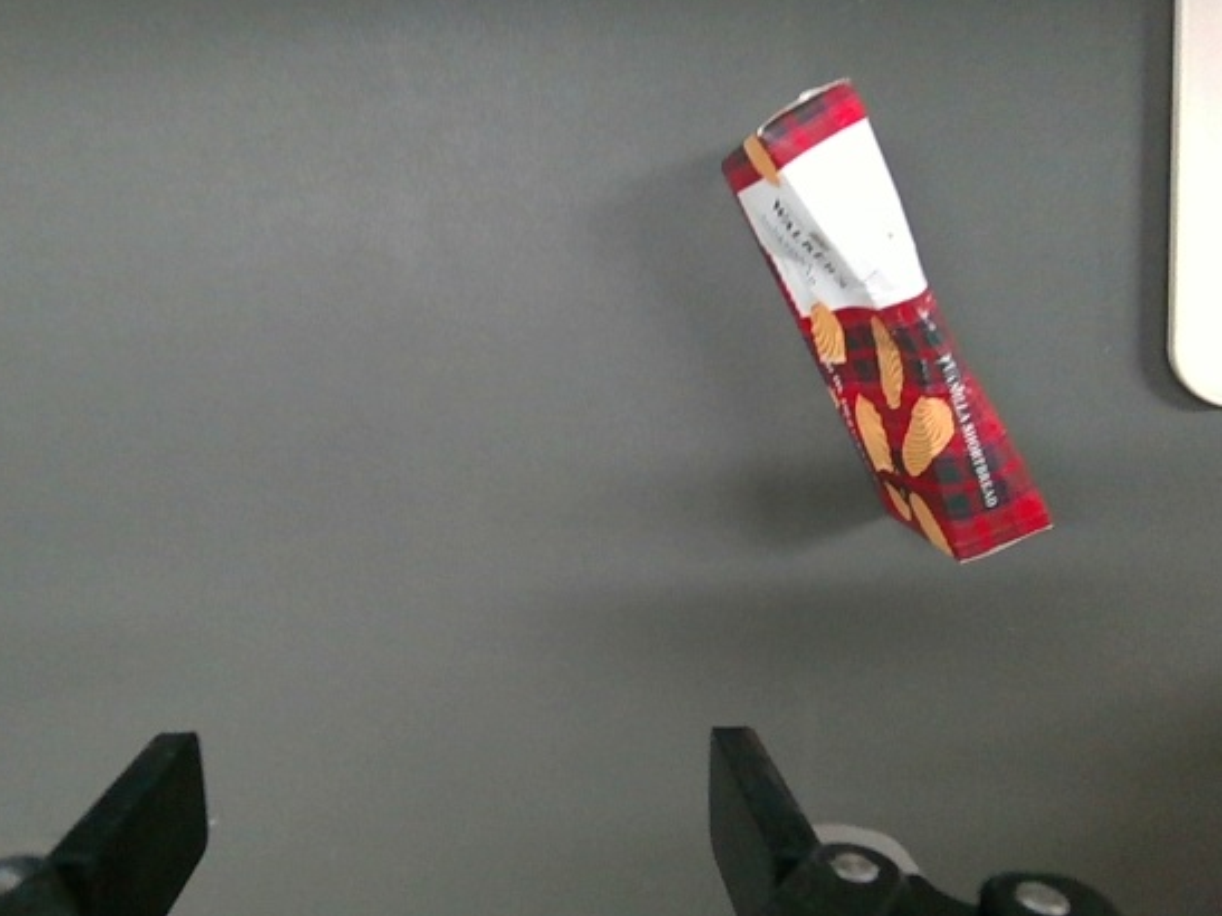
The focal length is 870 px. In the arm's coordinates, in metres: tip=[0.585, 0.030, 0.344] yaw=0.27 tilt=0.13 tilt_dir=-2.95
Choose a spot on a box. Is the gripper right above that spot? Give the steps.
Box: at (883, 316)
Spot straight below the gripper: (565, 461)
Offset right in the image ≈ 0.142 m
Offset up in the image ≈ 0.078 m
Image right, in the arm's axes = (cos(yaw), sin(yaw)) = (cos(0.27), sin(0.27)) = (0.964, 0.267)
Image up, in the arm's axes = (-sin(yaw), cos(yaw)) = (-0.267, 0.964)
Move = offset right * image right + offset up * image up = 0.142 * (0.964, 0.267) + 0.078 * (-0.267, 0.964) = (0.116, 0.113) m
Goal = tip + move = (0.585, 0.030) + (0.116, 0.113) = (0.701, 0.143) m
Length of the move = sqrt(0.116^2 + 0.113^2) = 0.162 m
Lined up (within 0.02 m)? 0.162 >= 0.02, so no
